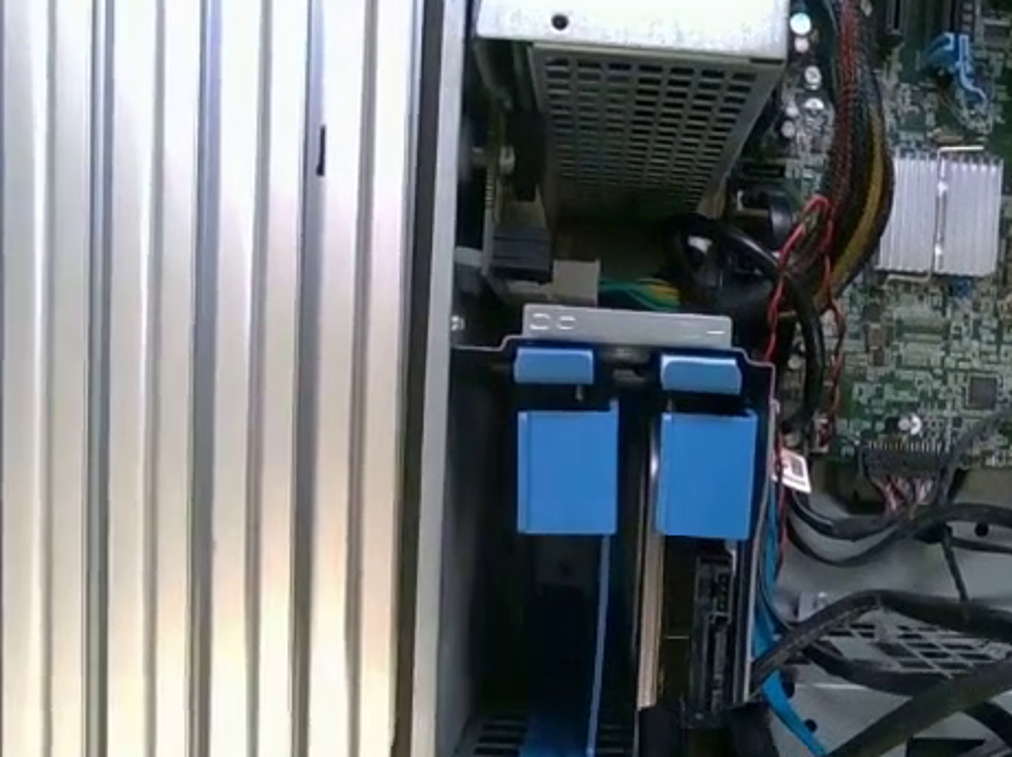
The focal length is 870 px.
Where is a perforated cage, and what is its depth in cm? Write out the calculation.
Position in the image: (648, 130)
Endpoints: (548, 126), (745, 141)
Span in pixels = sqrt((745 - 548)^2 + (141 - 126)^2) = 198 px
Real span ≈ 5.0 cm
Depth = focal length * real span / span in pixels = 870 * 5.0 / 198 = 22.0 cm
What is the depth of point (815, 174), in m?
0.313
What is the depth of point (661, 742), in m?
0.144
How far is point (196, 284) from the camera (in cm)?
31.7
